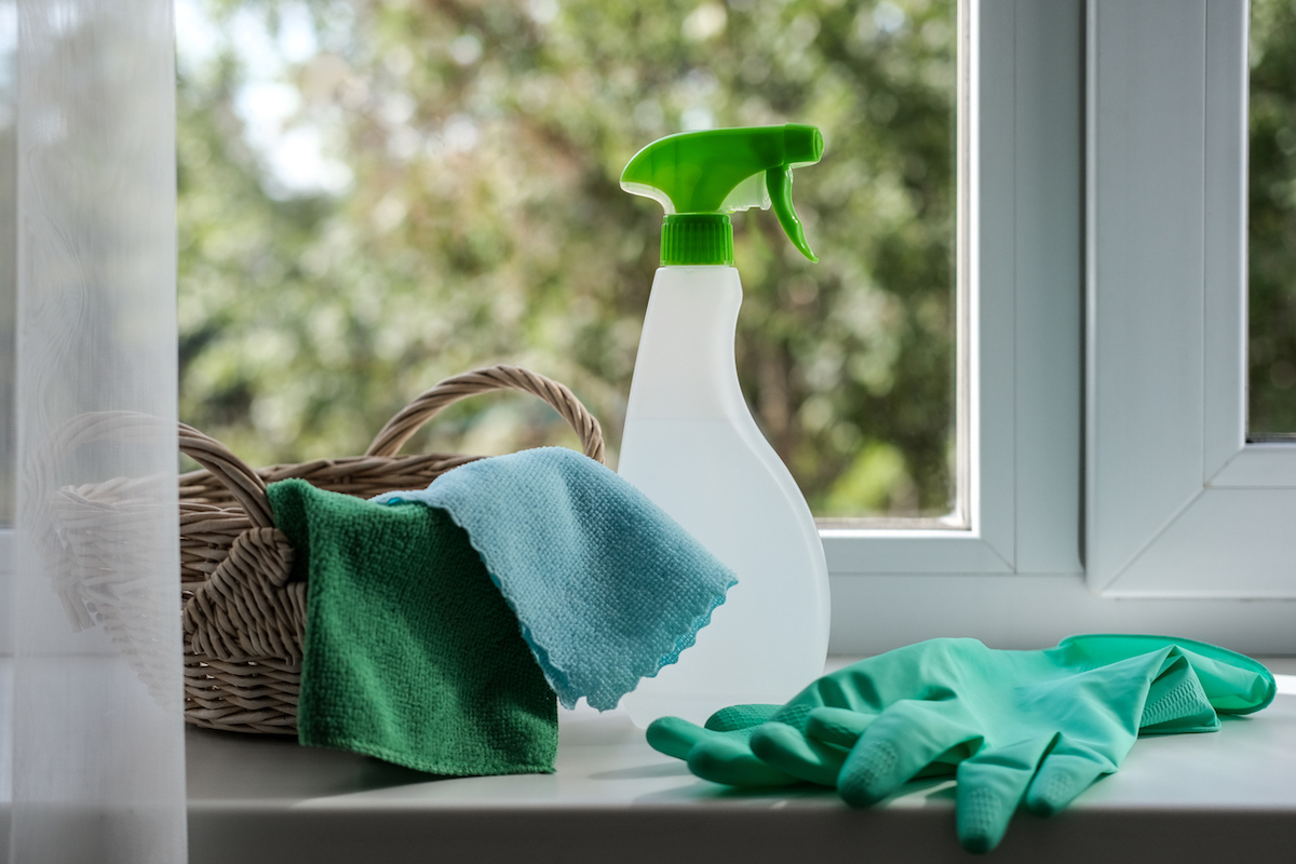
Is the separation between the green microfiber cloth at pixel (409,640) and the camera under 100 cm?
Answer:
Yes
Give me the depth of the white plastic spray bottle at pixel (721,430).
Answer:
The camera is 66.3 cm from the white plastic spray bottle at pixel (721,430).
Could you estimate how far the spray nozzle at pixel (721,186) is from the camera?
Answer:
About 66.0 cm from the camera.
For the log: distance between the woven rattan basket at pixel (261,556) and the white plastic spray bottle at pixel (721,430)?
Answer:
Looks like 21.6 cm.
How far away does the green rubber glove at pixel (974,719) sit from the point where this was shot?
Answer:
Maybe 61.7 cm.
is the camera less than 30 cm away from the woven rattan basket at pixel (261,556)
Answer:
No
